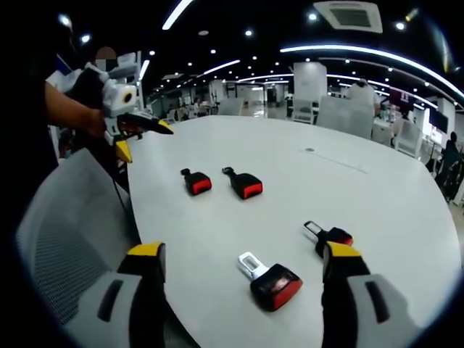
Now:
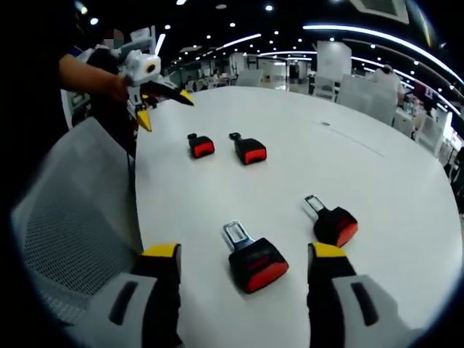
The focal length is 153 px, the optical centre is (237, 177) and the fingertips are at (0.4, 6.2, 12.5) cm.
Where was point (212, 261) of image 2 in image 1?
[233, 290]
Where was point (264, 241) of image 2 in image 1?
[278, 266]
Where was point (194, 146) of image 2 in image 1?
[192, 184]
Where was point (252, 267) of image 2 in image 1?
[273, 289]
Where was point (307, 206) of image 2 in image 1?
[307, 231]
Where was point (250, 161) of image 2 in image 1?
[248, 195]
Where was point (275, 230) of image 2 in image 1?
[282, 256]
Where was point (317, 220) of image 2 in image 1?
[318, 242]
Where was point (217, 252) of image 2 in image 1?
[235, 282]
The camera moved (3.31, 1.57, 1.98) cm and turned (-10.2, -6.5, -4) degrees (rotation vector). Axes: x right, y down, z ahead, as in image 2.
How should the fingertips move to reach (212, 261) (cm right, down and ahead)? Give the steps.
Same point in image 1: (233, 290)
Lens distortion: significant, but it mostly cancels in the depth
With the camera's turn undone = (233, 290) rotated by (10.2, 6.5, 4) degrees = (244, 253)
Disparity in x = 244 - 212 = 32 px
Pixels from centre = 244 - 237 = 7 px
Depth = (focal length × move right - pixels from centre × move ahead) / disparity = (153 × 3.31 - 7 × 1.98) / 32 = (506.43 - 13.86) / 32 = 492.57 / 32 = 15.4 cm
Right of the camera ≈ -2.8 cm
Down from the camera ≈ 9.5 cm
Offset = (right, down, depth) - fingertips = (-2.8, 9.5, 15.4) - (0.4, 6.2, 12.5) = (-3.2, 3.3, 2.9) cm
Between the fingers? no
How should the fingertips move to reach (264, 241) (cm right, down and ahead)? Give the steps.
Same point in image 1: (278, 266)
Lens distortion: too large to triangulate
Depth ≈ 14.6 cm
Right of the camera ≈ 2.8 cm
Down from the camera ≈ 6.6 cm
Offset = (right, down, depth) - fingertips = (2.8, 6.6, 14.6) - (0.4, 6.2, 12.5) = (2.4, 0.4, 2.1) cm
Between the fingers? no
